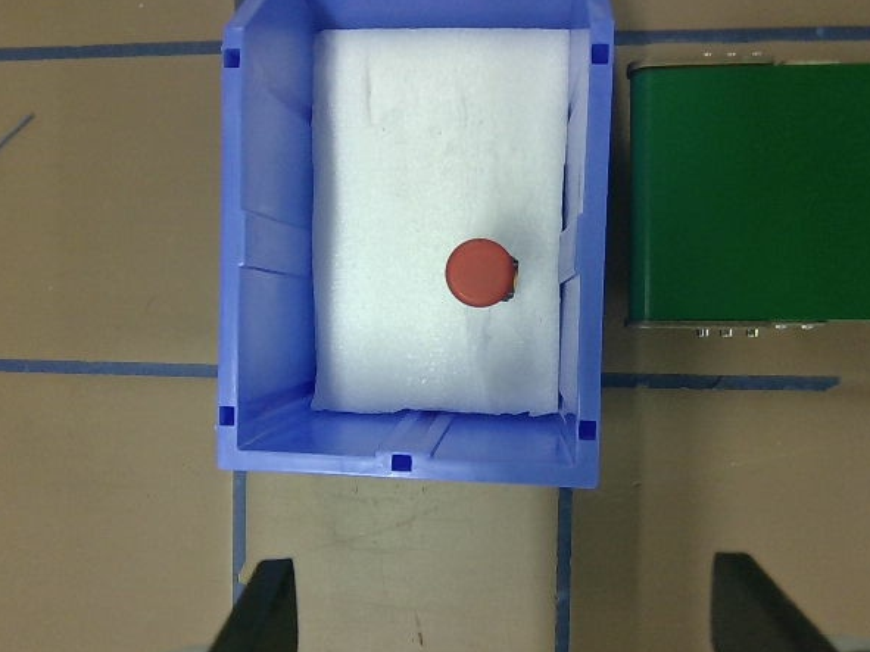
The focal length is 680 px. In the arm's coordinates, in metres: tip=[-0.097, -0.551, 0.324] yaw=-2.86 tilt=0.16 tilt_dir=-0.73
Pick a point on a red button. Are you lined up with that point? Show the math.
Red button: at (479, 273)
Going straight down, the gripper lands at: (505, 433)
Gap right in the picture: about -0.012 m
Gap up in the picture: about 0.093 m
Picture right, in the arm's axes = (cos(yaw), sin(yaw)) = (cos(-2.86), sin(-2.86)) = (-0.961, -0.278)
Picture up, in the arm's axes = (-sin(yaw), cos(yaw)) = (0.278, -0.961)
Move = gap right * picture right + gap up * picture up = -0.012 * (-0.961, -0.278) + 0.093 * (0.278, -0.961) = (0.037, -0.086) m
Goal = tip + move = (-0.097, -0.551) + (0.037, -0.086) = (-0.060, -0.637) m
Distance to move = sqrt(0.037^2 + (-0.086)^2) = 0.094 m
Lined up (within 0.02 m)? 0.094 >= 0.02, so no
